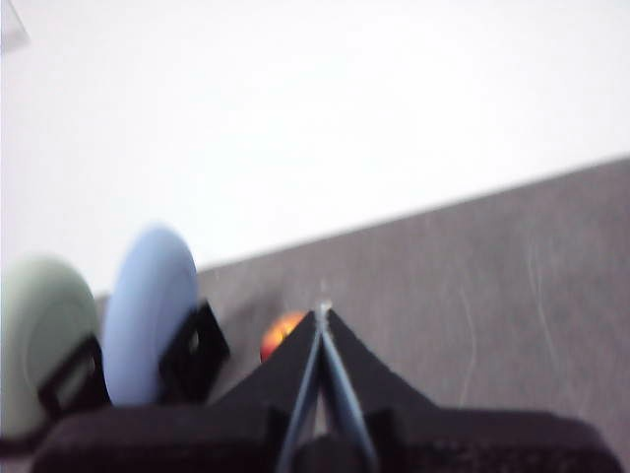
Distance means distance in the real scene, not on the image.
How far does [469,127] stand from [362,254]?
0.888ft

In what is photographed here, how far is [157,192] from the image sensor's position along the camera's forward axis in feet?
2.695

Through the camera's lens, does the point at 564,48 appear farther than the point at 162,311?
Yes

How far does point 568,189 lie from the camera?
0.701 meters

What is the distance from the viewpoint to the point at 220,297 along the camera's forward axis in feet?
2.431

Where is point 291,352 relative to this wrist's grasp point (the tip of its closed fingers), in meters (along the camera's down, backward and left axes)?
(0.000, 0.034, 0.007)

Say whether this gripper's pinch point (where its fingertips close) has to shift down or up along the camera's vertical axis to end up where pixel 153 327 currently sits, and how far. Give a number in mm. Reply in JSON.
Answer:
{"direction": "down", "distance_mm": 65}

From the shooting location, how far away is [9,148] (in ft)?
2.651

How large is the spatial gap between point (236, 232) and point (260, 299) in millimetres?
202

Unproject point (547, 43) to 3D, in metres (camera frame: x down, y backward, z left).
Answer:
(-0.284, -0.662, -0.334)

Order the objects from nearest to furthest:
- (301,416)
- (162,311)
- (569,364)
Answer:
1. (301,416)
2. (569,364)
3. (162,311)

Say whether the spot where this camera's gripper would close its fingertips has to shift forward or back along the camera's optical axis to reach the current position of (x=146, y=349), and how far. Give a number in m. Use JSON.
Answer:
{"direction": "forward", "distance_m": 0.296}

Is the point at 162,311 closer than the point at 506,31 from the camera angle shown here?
Yes

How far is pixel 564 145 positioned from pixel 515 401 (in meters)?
0.511

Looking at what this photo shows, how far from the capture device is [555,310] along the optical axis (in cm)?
45.8

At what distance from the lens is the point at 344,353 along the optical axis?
10.1 cm

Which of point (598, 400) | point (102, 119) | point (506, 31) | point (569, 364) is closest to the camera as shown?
point (598, 400)

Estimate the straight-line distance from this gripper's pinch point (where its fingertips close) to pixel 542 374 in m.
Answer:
0.333

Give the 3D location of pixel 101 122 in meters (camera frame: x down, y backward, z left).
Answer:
(-0.194, -0.770, 0.381)

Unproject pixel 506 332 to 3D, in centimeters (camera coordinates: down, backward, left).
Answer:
(9.9, -45.1, -18.6)

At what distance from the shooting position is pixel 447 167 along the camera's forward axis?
75.8cm

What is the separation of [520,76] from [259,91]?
16.09 inches

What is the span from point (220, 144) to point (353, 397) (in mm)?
736

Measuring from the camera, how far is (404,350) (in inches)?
18.67

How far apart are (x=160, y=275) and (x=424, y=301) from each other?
307 millimetres

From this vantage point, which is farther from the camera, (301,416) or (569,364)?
(569,364)

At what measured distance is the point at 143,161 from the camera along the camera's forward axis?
2.608 ft
